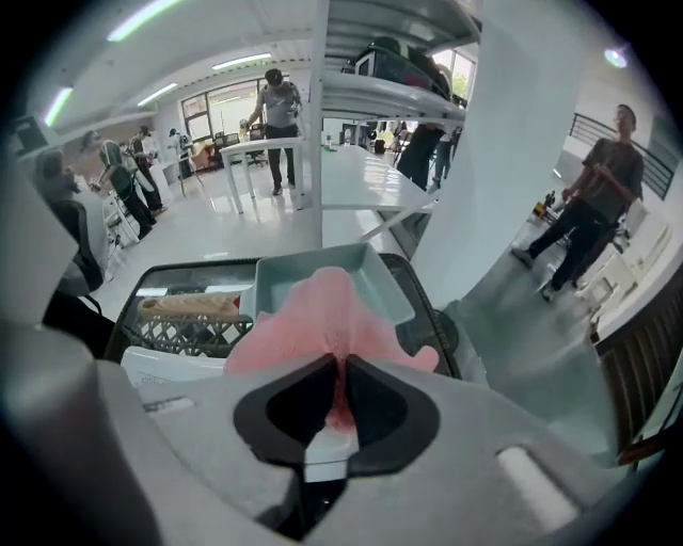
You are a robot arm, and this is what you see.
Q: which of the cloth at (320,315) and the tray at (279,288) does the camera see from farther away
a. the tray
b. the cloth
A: a
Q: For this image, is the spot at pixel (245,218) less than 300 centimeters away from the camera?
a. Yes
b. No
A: a
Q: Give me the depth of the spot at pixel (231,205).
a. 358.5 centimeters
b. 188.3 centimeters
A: b
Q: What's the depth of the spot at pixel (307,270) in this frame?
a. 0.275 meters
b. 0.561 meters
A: a
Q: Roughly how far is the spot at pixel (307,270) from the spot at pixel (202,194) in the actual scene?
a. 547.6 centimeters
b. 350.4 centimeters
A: b
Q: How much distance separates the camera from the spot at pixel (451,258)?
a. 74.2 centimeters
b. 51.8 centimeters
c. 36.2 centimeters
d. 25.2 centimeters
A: b
